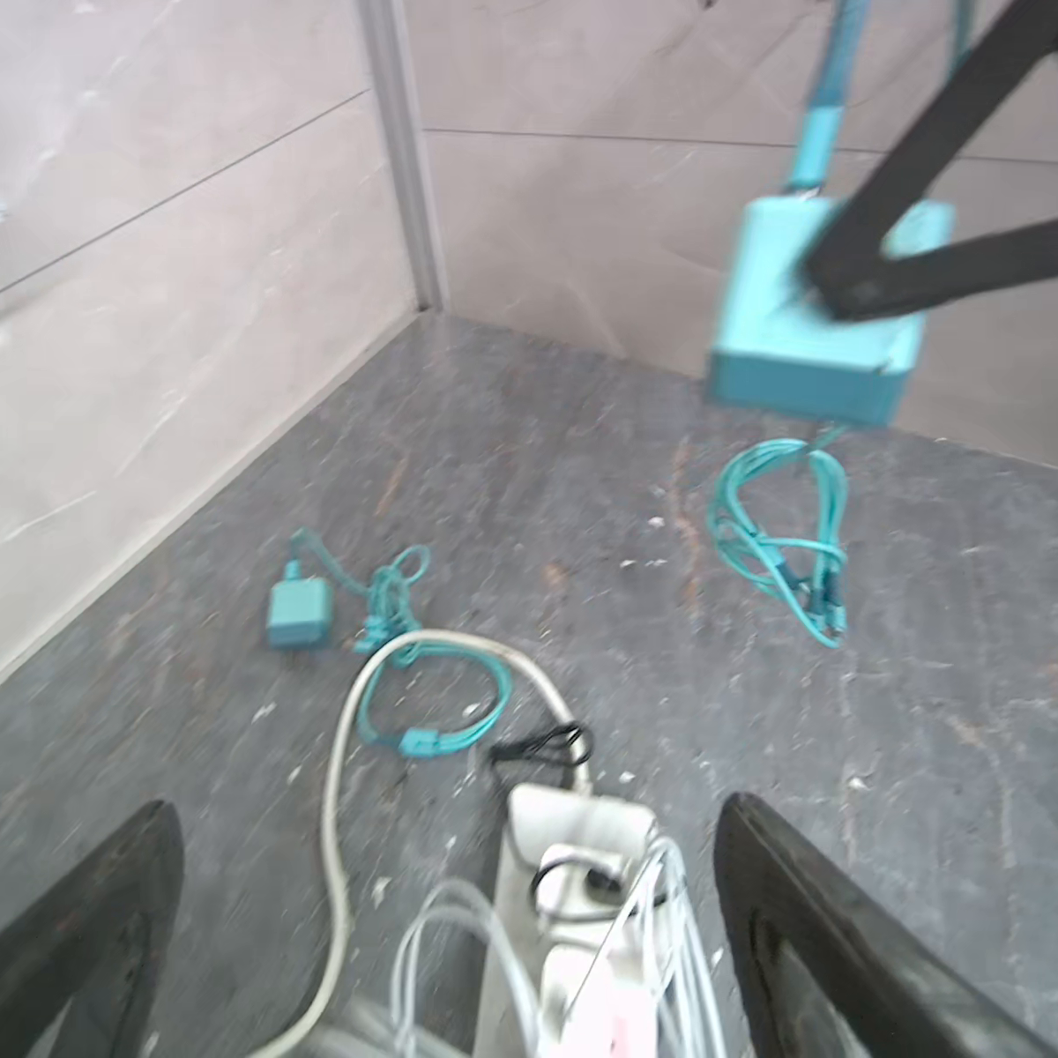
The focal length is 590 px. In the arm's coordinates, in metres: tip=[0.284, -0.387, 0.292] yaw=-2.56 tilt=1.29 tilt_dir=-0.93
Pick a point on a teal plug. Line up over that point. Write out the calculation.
Teal plug: at (300, 604)
Where the gripper would land: (537, 1033)
Offset right in the image ≈ -0.153 m
Offset up in the image ≈ 0.241 m
Image right, in the arm's axes = (cos(yaw), sin(yaw)) = (cos(-2.56), sin(-2.56)) = (-0.836, -0.549)
Image up, in the arm's axes = (-sin(yaw), cos(yaw)) = (0.549, -0.836)
Move = offset right × image right + offset up × image up = -0.153 × (-0.836, -0.549) + 0.241 × (0.549, -0.836) = (0.260, -0.117) m
Goal = tip + move = (0.284, -0.387) + (0.260, -0.117) = (0.544, -0.504) m
Distance to move = √(0.260² + (-0.117)²) = 0.285 m
Already lined up (within 0.02 m)? 0.285 ≥ 0.02, so no
